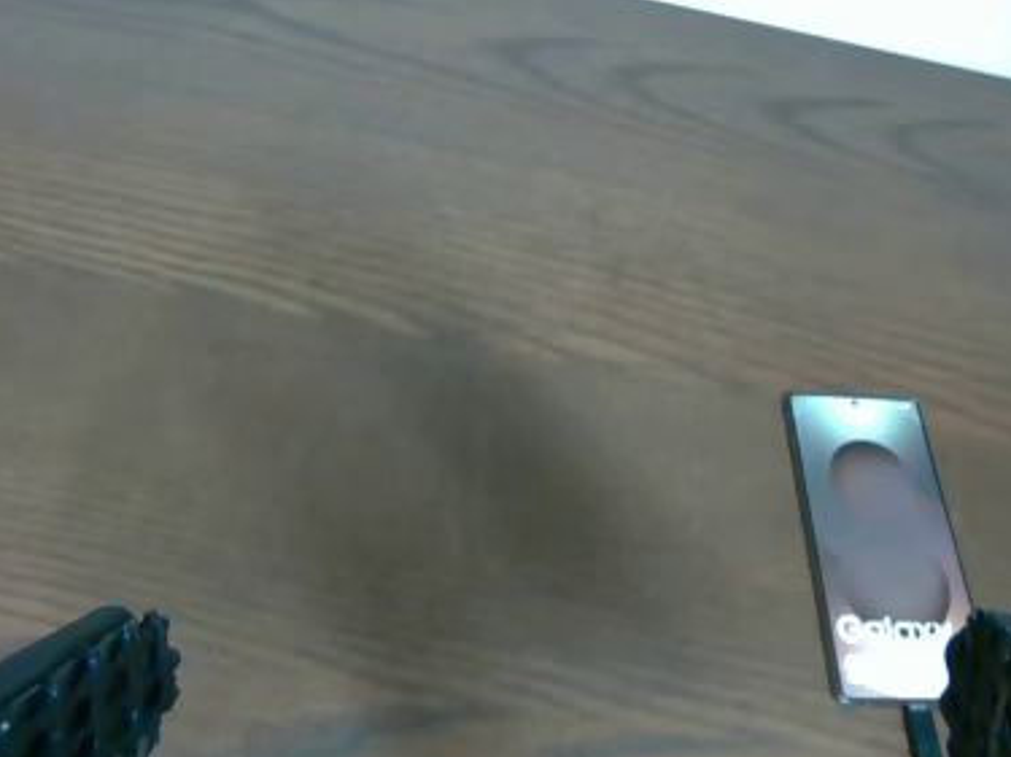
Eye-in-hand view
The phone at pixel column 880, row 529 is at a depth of 447 mm.
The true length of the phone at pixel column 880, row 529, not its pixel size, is 161 mm.
